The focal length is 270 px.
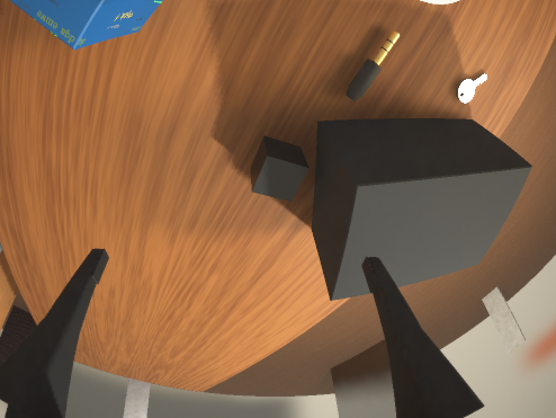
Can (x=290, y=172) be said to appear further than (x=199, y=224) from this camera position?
No

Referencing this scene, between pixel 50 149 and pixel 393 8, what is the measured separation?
0.993 feet

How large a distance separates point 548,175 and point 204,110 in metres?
2.308

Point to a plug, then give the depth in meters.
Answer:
(370,69), 0.162 meters

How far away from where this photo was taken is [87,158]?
0.189 meters

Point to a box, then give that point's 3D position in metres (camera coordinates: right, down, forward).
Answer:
(409, 197), at (0.076, -0.005, 0.144)

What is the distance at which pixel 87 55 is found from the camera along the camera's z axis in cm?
13.6

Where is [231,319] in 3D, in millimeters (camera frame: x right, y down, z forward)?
(-68, 169, 385)

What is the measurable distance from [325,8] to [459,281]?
244.5cm

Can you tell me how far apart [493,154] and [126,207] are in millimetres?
316

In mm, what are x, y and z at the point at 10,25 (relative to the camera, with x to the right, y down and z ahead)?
(-205, -139, 97)

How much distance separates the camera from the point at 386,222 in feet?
0.508

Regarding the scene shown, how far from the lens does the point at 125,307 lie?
0.349 metres

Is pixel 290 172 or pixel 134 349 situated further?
pixel 134 349

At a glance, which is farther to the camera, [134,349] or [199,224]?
[134,349]

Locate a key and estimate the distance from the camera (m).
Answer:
[468,88], 0.183 m

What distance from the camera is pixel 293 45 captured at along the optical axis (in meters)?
0.157

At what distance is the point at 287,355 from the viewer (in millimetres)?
2364

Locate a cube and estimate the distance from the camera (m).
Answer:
(278, 169), 0.184 m

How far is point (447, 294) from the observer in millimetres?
2028

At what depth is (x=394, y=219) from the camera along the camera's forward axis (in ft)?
0.505
